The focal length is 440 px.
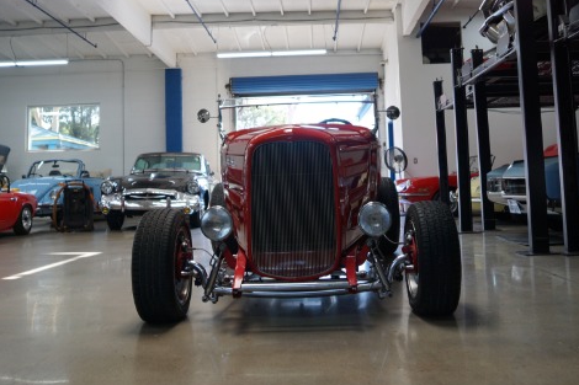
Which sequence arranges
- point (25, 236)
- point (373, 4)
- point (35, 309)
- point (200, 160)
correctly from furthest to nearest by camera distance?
point (373, 4) > point (200, 160) > point (25, 236) > point (35, 309)

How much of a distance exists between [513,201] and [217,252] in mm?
4233

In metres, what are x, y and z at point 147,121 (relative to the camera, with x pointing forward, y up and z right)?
(13.92, 2.27, -4.48)

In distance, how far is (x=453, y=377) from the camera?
1.73 meters

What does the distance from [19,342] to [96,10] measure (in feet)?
34.4

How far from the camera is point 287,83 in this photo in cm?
1359

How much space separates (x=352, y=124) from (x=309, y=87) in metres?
10.9

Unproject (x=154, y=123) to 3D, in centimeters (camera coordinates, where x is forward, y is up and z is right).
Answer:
(1391, 219, -425)

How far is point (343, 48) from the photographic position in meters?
13.9

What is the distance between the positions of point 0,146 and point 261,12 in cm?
689

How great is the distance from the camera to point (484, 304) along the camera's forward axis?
8.92ft

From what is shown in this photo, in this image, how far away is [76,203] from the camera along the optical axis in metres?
8.43

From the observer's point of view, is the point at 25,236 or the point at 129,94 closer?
the point at 25,236

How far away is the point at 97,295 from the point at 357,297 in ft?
6.26

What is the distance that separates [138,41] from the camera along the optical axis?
466 inches

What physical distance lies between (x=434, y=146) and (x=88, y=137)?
10.7m

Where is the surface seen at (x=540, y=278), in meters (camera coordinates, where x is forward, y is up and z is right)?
(3.36, -0.67, 1.95)

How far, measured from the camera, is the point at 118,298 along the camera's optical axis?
3.22m

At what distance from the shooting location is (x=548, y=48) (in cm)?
472

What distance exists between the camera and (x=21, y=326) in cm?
264

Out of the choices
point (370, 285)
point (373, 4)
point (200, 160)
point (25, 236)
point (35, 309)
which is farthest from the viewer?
point (373, 4)

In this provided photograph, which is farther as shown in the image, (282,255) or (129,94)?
(129,94)

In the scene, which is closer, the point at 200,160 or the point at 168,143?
the point at 200,160
